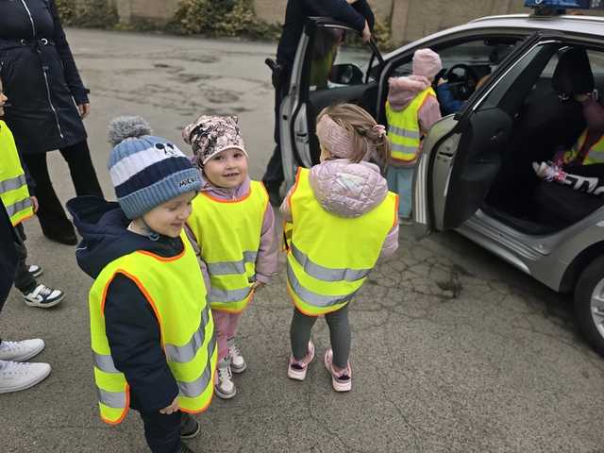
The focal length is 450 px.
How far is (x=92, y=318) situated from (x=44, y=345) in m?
1.33

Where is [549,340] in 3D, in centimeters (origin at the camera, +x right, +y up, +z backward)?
(149, -69, -273)

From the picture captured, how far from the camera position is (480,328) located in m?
2.79

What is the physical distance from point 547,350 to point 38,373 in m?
2.76

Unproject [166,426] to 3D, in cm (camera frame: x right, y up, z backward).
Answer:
(-49, -72, -162)

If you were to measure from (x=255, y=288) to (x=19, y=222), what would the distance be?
4.68ft

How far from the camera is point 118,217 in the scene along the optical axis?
4.70 ft

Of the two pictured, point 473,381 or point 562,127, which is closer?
point 473,381

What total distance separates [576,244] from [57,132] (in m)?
3.27

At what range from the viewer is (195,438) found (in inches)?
78.8

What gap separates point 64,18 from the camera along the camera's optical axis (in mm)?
15867

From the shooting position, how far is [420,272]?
131 inches

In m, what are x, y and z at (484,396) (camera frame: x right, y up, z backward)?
(0.93, -0.87, -2.31)

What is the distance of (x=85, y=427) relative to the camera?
2014 millimetres

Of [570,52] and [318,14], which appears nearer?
[570,52]

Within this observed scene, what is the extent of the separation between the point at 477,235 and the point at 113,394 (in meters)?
2.58

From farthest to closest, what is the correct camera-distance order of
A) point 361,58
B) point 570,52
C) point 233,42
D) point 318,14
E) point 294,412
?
point 233,42
point 361,58
point 318,14
point 570,52
point 294,412

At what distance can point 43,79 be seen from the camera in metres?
2.80

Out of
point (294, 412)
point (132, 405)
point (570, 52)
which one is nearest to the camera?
point (132, 405)

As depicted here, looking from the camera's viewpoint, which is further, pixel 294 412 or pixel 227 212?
pixel 294 412

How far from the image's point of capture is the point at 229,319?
210 cm

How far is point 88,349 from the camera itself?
2.45 metres

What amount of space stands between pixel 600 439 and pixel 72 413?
96.4 inches
